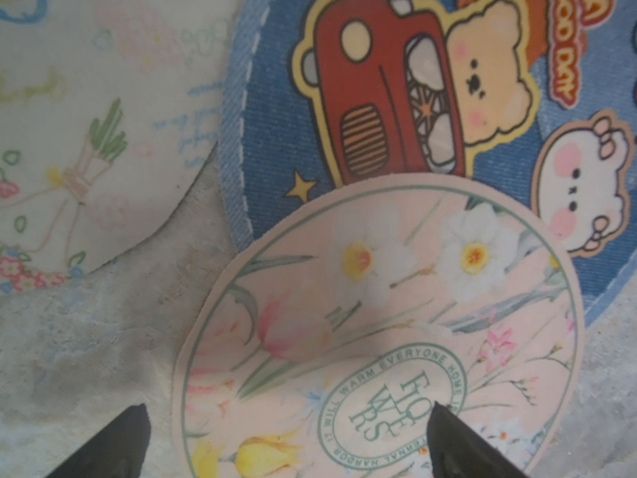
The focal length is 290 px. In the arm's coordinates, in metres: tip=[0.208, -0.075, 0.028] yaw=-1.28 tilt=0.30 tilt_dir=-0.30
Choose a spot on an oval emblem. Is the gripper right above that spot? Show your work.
Oval emblem: at (378, 407)
Where the gripper would land: (284, 369)
Offset right in the image ≈ 0.040 m
Offset up in the image ≈ -0.021 m
Image right, in the arm's axes = (cos(yaw), sin(yaw)) = (cos(-1.28), sin(-1.28)) = (0.287, -0.958)
Image up, in the arm's axes = (-sin(yaw), cos(yaw)) = (0.958, 0.287)
Move = offset right × image right + offset up × image up = 0.040 × (0.287, -0.958) + (-0.021) × (0.958, 0.287) = (-0.009, -0.044) m
Goal = tip + move = (0.208, -0.075) + (-0.009, -0.044) = (0.199, -0.119) m
Distance to move = √((-0.009)² + (-0.044)²) = 0.045 m
Lined up (within 0.02 m)? 0.045 ≥ 0.02, so no
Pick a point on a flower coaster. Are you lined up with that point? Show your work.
Flower coaster: at (404, 299)
Where the gripper would land: (284, 369)
Offset right in the image ≈ 0.047 m
Offset up in the image ≈ 0.025 m
Image right, in the arm's axes = (cos(yaw), sin(yaw)) = (cos(-1.28), sin(-1.28)) = (0.287, -0.958)
Image up, in the arm's axes = (-sin(yaw), cos(yaw)) = (0.958, 0.287)
Move = offset right × image right + offset up × image up = 0.047 × (0.287, -0.958) + 0.025 × (0.958, 0.287) = (0.037, -0.038) m
Goal = tip + move = (0.208, -0.075) + (0.037, -0.038) = (0.245, -0.113) m
Distance to move = √(0.037² + (-0.038)²) = 0.053 m
Lined up (within 0.02 m)? 0.053 ≥ 0.02, so no
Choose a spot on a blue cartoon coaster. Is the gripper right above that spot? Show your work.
Blue cartoon coaster: at (518, 81)
Where the gripper would land: (284, 369)
Offset right in the image ≈ 0.083 m
Offset up in the image ≈ 0.098 m
Image right, in the arm's axes = (cos(yaw), sin(yaw)) = (cos(-1.28), sin(-1.28)) = (0.287, -0.958)
Image up, in the arm's axes = (-sin(yaw), cos(yaw)) = (0.958, 0.287)
Move = offset right × image right + offset up × image up = 0.083 × (0.287, -0.958) + 0.098 × (0.958, 0.287) = (0.118, -0.051) m
Goal = tip + move = (0.208, -0.075) + (0.118, -0.051) = (0.326, -0.126) m
Distance to move = √(0.118² + (-0.051)²) = 0.129 m
Lined up (within 0.02 m)? 0.129 ≥ 0.02, so no
